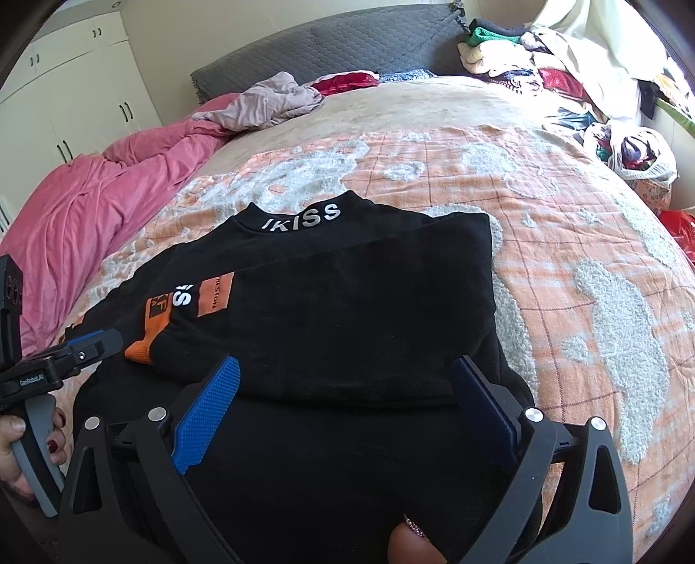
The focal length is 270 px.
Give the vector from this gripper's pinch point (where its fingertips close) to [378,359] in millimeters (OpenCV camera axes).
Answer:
(20, 11, 36)

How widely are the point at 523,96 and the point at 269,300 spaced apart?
1.495m

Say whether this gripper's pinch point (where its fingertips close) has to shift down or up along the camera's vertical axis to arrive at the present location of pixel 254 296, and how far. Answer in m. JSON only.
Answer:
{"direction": "up", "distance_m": 0.026}

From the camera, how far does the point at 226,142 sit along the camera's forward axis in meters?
1.002

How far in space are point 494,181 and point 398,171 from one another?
5.36 inches

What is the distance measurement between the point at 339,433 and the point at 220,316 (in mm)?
149

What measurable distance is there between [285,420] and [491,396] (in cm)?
12.3

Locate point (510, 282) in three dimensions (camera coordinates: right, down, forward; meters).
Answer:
(0.129, -0.002, 0.181)

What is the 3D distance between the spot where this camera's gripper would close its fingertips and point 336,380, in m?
0.037

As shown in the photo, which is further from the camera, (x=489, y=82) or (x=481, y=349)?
(x=489, y=82)

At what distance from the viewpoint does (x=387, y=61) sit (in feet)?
4.319

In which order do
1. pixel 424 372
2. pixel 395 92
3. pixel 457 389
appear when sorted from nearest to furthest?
pixel 457 389
pixel 424 372
pixel 395 92

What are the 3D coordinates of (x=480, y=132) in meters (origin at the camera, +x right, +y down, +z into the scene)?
(0.268, -0.304, 0.418)

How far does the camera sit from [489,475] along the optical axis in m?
0.095

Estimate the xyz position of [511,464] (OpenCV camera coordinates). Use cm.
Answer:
(4.8, 5.2, 5.2)

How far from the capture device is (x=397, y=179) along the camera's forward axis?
333 mm

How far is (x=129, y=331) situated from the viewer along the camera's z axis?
0.756ft

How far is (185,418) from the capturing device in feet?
0.215

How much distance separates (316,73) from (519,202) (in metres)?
1.901

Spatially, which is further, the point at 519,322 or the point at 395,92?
the point at 395,92

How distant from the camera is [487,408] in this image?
7.4 centimetres

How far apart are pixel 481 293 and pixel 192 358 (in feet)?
0.732

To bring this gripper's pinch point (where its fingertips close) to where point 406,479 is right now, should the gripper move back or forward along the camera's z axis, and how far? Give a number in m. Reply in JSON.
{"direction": "back", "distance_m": 0.022}

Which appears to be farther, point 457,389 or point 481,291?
point 481,291

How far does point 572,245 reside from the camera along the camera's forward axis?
187mm

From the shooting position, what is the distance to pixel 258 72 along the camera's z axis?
146.9 cm

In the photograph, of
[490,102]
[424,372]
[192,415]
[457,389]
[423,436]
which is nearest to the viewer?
[192,415]
